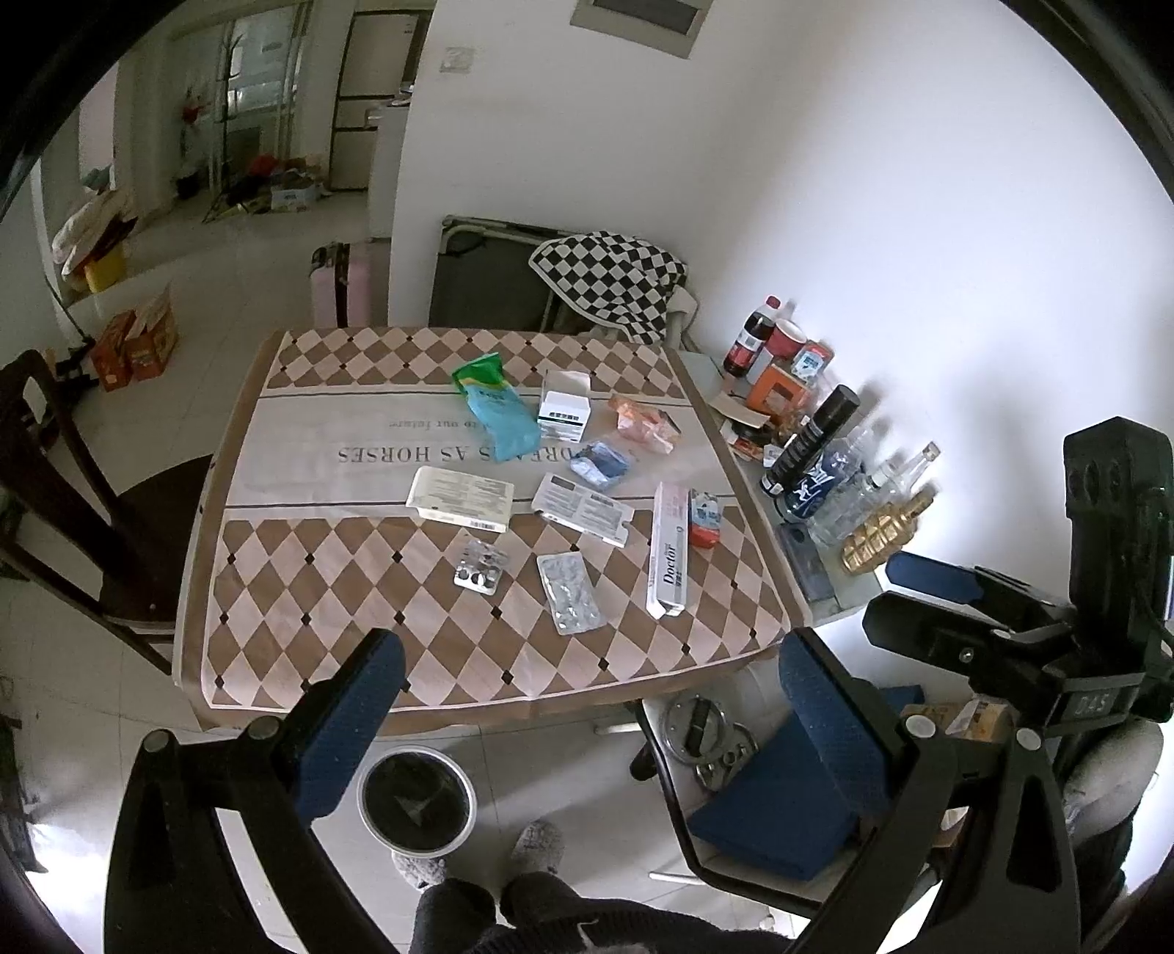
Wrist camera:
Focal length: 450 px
Find the true width of the smaller box located at column 564, row 409.
1) 0.082 m
2) 0.398 m
3) 0.235 m
4) 0.139 m
1
How far apart, point to point, are the smaller box located at column 564, row 409 and the checkered cloth located at column 617, row 279?
1) 0.354 m
2) 0.167 m
3) 0.751 m
4) 0.079 m
3
What is the depth value of the checkered cloth located at column 617, row 279?
1) 3.897 m
2) 6.845 m
3) 1.263 m
4) 2.219 m
3
Estimate how far from the lens the smaller box located at column 564, row 409 is.
1) 0.425 m
2) 0.730 m
3) 0.247 m
2
